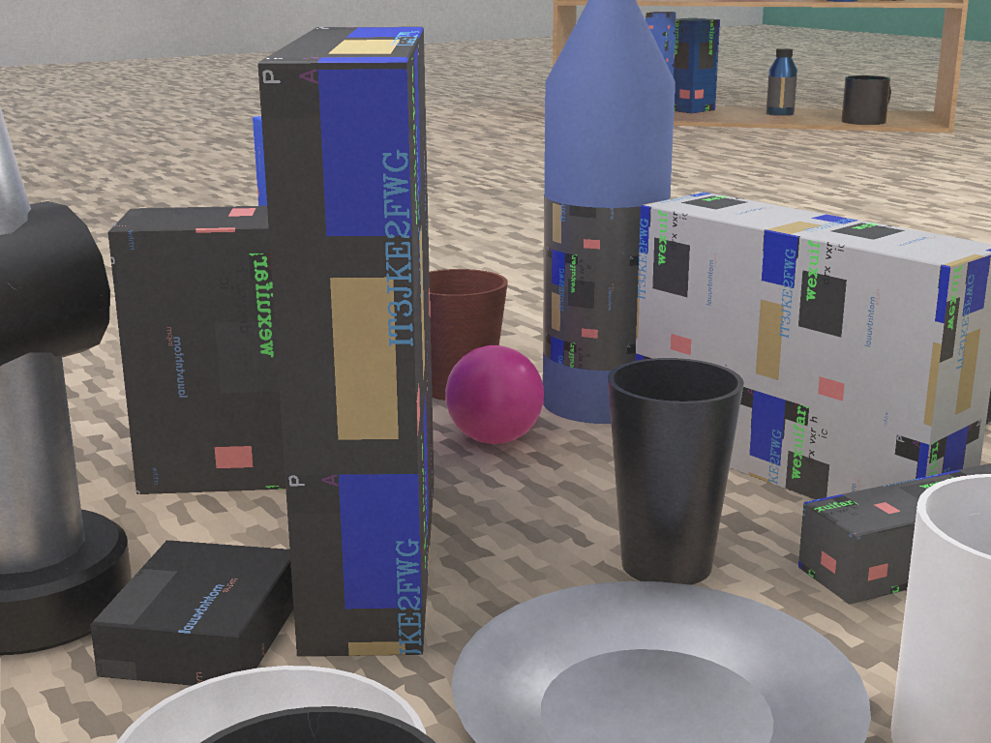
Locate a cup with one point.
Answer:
[672,463]

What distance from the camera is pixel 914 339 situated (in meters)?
0.684

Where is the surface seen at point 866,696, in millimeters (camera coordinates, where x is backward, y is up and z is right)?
(-531, -139, 159)

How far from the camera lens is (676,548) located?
64.9cm

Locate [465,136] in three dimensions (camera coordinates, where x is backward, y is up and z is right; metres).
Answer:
(-2.140, 0.404, -0.051)

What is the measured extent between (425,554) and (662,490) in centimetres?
12.6

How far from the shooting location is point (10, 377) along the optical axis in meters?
0.575

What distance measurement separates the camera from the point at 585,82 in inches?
31.82

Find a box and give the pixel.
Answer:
[195, 613]

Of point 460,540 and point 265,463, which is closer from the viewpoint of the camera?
point 460,540

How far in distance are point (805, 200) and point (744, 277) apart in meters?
0.904

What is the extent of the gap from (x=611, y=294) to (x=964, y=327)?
9.62 inches

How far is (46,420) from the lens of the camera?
59.4 cm

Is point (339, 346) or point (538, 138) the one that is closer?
point (339, 346)

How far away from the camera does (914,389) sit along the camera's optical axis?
27.20 inches

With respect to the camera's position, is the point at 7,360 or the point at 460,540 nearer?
the point at 7,360

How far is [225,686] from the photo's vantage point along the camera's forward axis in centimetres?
52.1

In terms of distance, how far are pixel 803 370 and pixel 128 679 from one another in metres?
0.417

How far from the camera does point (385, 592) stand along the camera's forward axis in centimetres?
58.6
